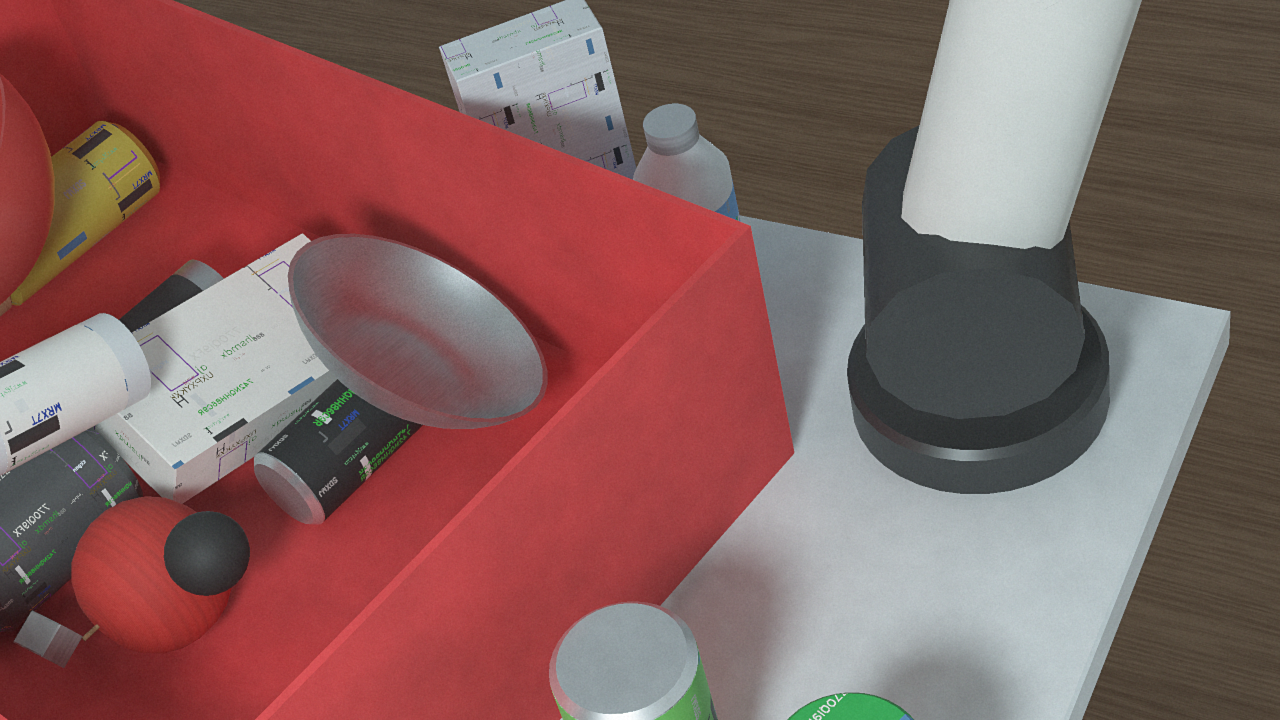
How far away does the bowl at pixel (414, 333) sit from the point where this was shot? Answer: about 108.4 centimeters
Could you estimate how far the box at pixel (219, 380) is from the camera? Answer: about 106.9 centimeters
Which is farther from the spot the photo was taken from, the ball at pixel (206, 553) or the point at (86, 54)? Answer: the point at (86, 54)
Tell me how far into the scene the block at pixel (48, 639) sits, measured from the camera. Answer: about 97.5 centimeters
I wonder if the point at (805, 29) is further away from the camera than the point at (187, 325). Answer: yes
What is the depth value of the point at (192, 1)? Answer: about 315.9 centimeters
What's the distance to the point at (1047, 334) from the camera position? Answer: about 92.9 centimeters
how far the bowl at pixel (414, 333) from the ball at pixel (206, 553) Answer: about 19.7 centimeters
